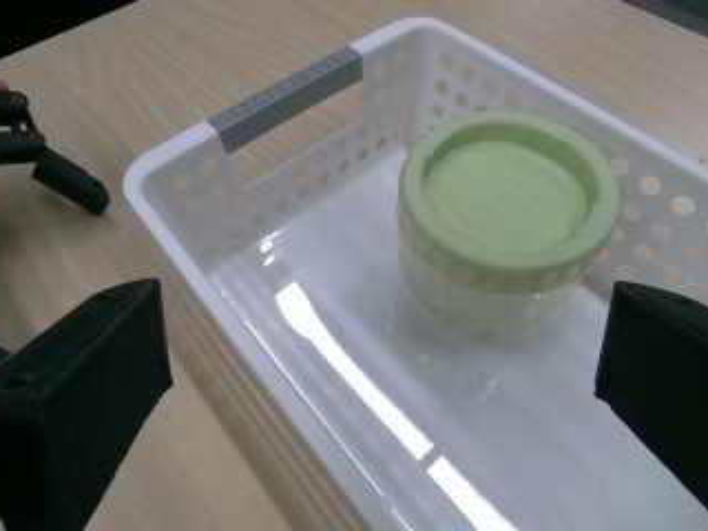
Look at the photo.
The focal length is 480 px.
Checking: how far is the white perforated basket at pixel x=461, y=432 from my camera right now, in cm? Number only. 20.4
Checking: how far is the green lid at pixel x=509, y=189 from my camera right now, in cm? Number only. 18.9
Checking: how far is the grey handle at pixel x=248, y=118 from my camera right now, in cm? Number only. 20.9
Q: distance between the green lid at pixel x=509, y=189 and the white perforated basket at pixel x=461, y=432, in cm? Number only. 10.3
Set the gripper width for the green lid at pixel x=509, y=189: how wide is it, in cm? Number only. 7.5
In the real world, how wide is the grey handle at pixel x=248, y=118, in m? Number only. 0.015
